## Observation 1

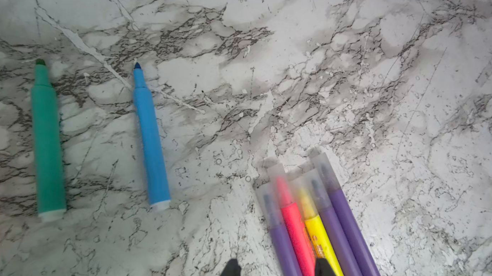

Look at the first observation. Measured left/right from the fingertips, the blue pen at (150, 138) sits 0.102 m to the left.
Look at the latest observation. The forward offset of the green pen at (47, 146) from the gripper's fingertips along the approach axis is 0.093 m.
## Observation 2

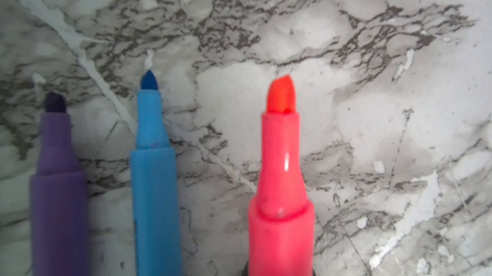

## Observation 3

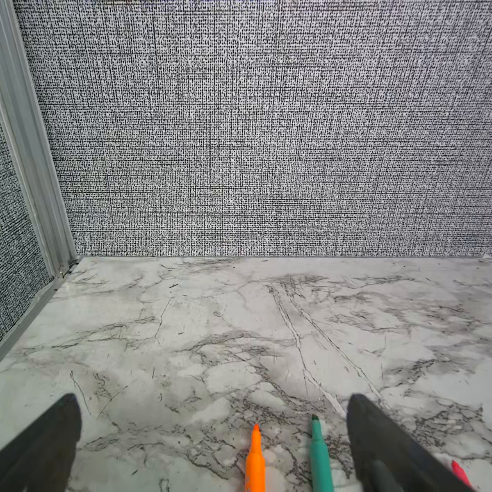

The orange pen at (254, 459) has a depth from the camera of 0.219 m.
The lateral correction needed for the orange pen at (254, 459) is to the right.
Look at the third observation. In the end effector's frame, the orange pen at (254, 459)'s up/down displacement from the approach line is 0.150 m down.
